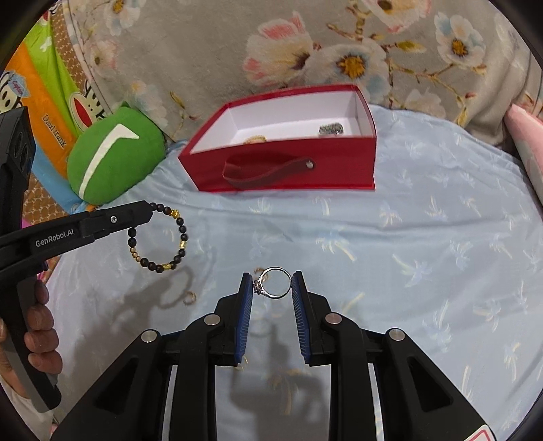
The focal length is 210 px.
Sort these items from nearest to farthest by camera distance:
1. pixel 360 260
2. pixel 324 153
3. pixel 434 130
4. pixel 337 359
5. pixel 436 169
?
pixel 337 359 < pixel 360 260 < pixel 324 153 < pixel 436 169 < pixel 434 130

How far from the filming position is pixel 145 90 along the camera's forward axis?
0.45 metres

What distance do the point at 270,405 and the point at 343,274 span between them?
0.507 ft

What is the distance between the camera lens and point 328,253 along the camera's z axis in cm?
24.1

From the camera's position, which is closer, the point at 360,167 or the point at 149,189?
the point at 360,167

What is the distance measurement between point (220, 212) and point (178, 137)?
45.4 cm

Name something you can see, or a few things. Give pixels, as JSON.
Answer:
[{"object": "silver ring", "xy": [277, 283]}, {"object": "small gold ring", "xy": [190, 298]}]

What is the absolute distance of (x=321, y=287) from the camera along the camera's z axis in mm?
213

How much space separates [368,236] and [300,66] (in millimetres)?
428

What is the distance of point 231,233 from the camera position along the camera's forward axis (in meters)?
0.29

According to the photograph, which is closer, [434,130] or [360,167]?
[360,167]

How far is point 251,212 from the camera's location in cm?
30.8

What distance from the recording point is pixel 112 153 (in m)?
0.47

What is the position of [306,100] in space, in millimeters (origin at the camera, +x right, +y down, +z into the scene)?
(81, -301, 427)

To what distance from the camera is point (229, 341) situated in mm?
69

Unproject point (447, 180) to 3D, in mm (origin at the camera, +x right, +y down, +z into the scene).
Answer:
(322, -87, 281)

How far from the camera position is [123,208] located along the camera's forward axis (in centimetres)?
13.3

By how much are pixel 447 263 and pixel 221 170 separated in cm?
36.6
